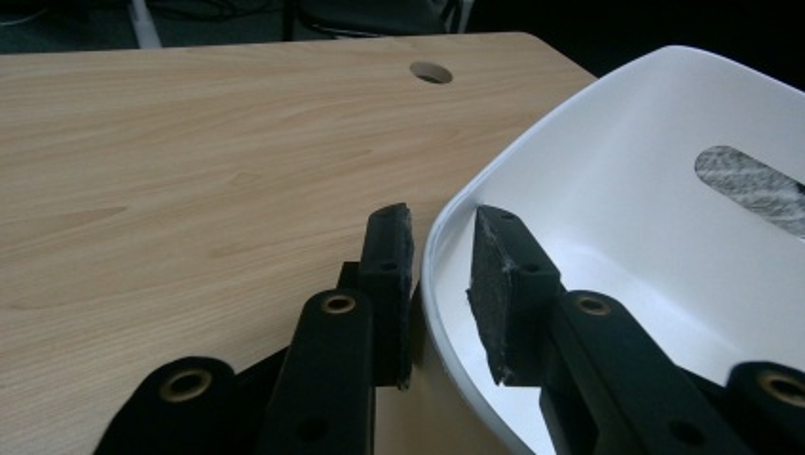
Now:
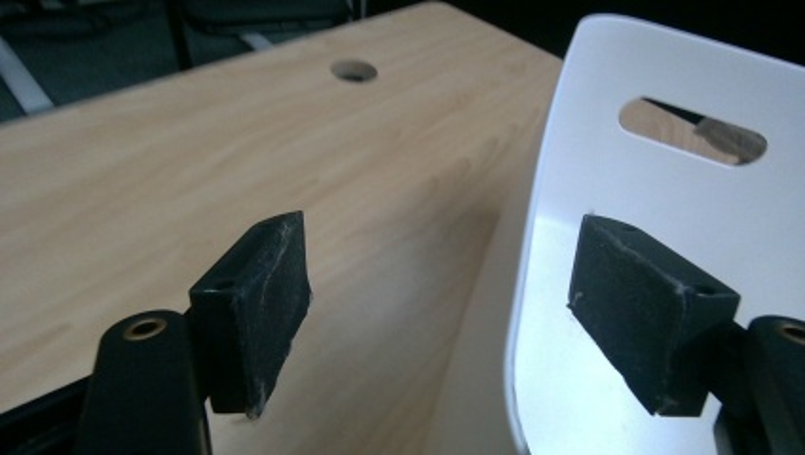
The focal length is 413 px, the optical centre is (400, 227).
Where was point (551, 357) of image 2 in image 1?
hidden
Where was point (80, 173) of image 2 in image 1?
[172, 97]
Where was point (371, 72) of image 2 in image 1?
[447, 78]
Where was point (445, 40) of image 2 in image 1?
[526, 66]
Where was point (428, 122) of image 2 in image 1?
[488, 129]
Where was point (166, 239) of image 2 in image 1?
[224, 164]
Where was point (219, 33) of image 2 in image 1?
[322, 30]
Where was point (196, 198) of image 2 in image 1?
[260, 139]
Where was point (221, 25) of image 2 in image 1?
[326, 23]
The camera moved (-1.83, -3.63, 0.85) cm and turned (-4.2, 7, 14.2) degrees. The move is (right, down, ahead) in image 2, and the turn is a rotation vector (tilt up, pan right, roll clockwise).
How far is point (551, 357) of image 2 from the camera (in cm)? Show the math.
Same point in image 1: hidden, so can't triangulate
Depth ≈ 23.7 cm
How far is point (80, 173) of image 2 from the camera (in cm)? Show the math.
Same point in image 1: (172, 97)
Lens distortion: small
With the camera's turn undone = (172, 97) rotated by (4.2, -7, -14.2) degrees = (62, 124)
Disparity in y = 124 - 173 = -49 px
Pixels from centre = 124 - 227 = -103 px
Depth = (focal length · move down - pixels from centre · move ahead) / disparity = (413 · (-3.63) - (-103) · 0.85) / (-49) = (-1499.19 - (-87.55)) / (-49) = -1411.64 / (-49) = 28.8 cm
